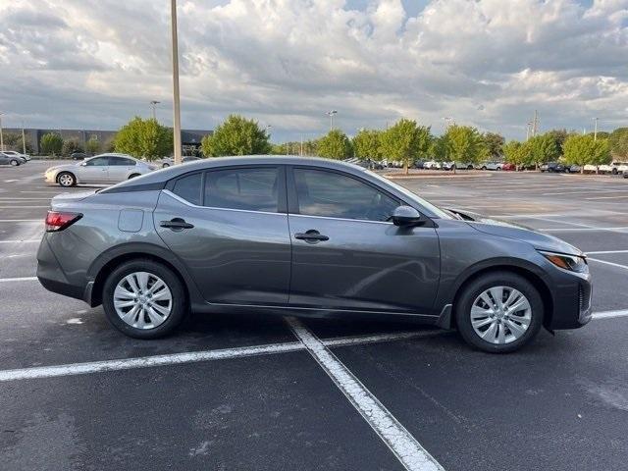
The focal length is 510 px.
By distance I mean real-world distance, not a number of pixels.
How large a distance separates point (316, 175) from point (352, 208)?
0.43 m

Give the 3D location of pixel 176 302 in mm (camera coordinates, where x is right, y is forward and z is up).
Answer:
(-1188, 4391, -579)

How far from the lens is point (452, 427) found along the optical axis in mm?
3146

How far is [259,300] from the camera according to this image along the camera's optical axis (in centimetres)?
432

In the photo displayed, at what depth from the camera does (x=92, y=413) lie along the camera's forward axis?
10.6 ft

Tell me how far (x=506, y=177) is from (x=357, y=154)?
25392mm

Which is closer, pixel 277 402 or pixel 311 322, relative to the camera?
pixel 277 402

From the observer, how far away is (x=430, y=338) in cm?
468

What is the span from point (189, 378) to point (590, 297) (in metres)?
3.38

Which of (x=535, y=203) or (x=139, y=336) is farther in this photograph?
(x=535, y=203)

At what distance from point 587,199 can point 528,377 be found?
870 inches

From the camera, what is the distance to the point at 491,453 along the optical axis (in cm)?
287

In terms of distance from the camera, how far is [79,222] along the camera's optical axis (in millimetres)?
4391

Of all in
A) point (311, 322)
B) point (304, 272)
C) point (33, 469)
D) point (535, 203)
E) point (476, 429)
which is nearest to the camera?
point (33, 469)

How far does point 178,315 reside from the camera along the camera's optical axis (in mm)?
4422

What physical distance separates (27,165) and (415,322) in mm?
63752

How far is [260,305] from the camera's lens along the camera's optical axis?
4.34 meters

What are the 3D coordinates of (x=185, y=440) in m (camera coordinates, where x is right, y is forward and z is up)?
(-0.74, 2.95, -1.18)

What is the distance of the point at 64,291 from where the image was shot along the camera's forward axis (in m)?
4.47

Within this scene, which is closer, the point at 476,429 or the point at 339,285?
the point at 476,429

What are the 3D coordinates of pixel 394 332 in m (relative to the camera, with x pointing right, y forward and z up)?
(0.76, 4.80, -0.91)

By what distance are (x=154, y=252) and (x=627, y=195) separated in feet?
91.9

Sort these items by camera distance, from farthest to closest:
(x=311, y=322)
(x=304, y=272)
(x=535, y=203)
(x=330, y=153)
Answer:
(x=330, y=153) > (x=535, y=203) > (x=311, y=322) > (x=304, y=272)
